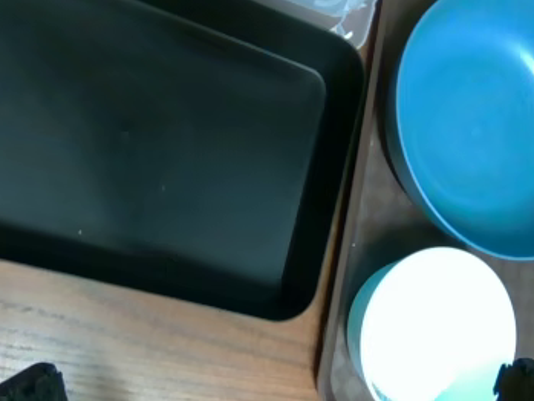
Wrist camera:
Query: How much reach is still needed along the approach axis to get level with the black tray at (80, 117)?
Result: 22.7cm
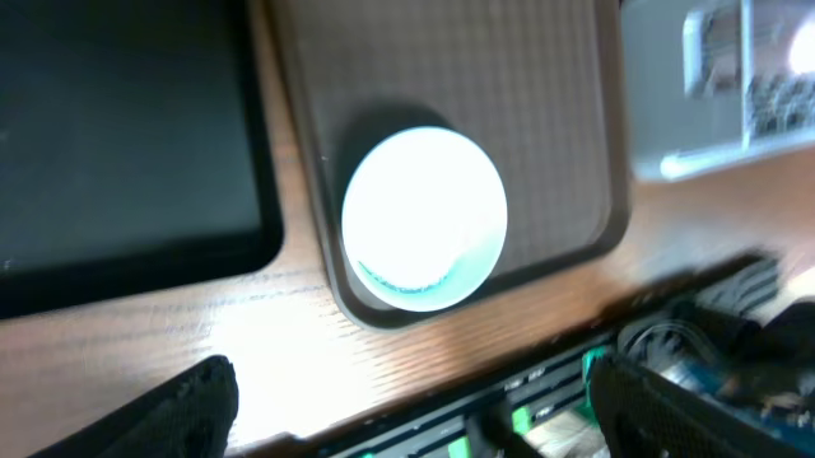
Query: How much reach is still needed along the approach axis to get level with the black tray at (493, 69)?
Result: 28.7cm
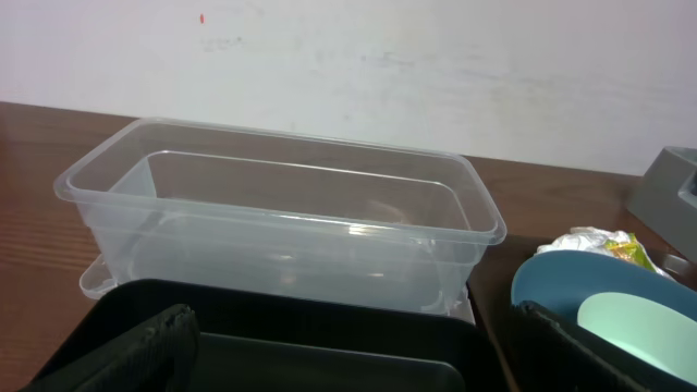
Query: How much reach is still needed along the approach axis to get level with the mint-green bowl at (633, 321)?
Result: 14.4cm
